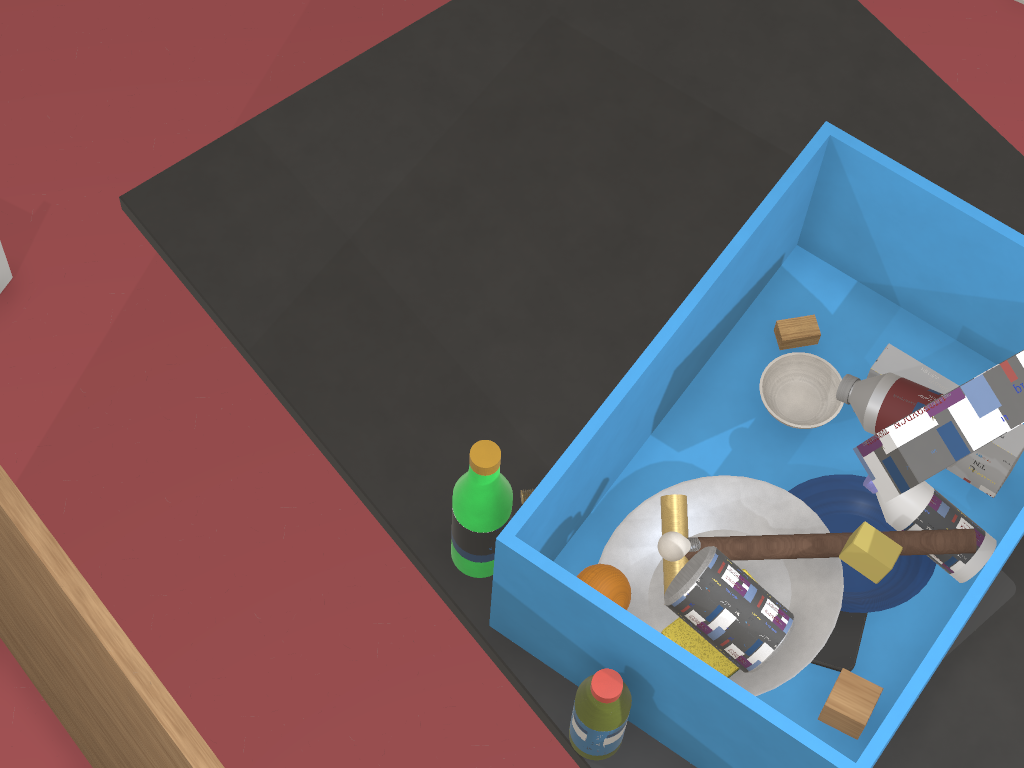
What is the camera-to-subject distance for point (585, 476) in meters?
2.052

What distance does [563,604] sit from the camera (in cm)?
194.3

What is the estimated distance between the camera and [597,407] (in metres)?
2.243

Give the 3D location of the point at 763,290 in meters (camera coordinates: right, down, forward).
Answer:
(0.285, -0.106, 2.319)

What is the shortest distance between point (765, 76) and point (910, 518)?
650 millimetres

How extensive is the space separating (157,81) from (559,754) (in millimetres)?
1247

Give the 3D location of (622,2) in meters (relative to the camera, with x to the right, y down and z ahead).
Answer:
(0.136, -0.468, 2.512)

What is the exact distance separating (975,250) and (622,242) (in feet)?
1.343

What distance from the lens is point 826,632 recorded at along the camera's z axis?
2.035 metres

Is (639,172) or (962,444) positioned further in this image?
(639,172)

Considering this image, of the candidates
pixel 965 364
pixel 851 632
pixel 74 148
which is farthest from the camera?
pixel 74 148

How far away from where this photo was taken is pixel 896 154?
2.419m

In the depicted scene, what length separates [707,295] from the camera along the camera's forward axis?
207.4 cm

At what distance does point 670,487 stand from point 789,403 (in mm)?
186

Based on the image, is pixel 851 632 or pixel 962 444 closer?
pixel 962 444

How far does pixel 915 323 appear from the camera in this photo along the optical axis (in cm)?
230.6

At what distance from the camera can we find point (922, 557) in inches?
83.71
